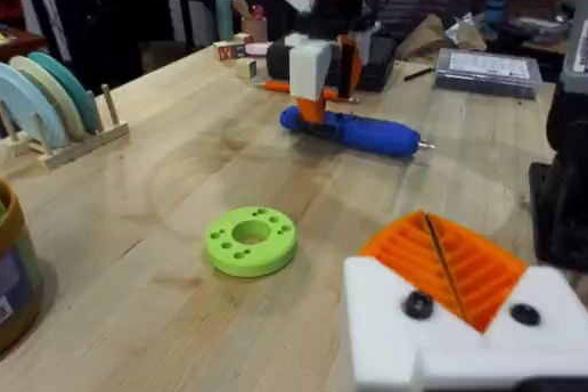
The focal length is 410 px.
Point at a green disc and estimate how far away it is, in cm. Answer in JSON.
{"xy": [252, 234], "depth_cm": 42.0}
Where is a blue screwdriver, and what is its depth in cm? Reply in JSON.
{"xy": [383, 137], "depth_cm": 55.3}
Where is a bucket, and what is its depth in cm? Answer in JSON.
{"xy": [3, 284], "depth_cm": 28.7}
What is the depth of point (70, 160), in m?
0.533
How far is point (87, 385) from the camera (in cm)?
29.2
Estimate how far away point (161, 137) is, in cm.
59.5
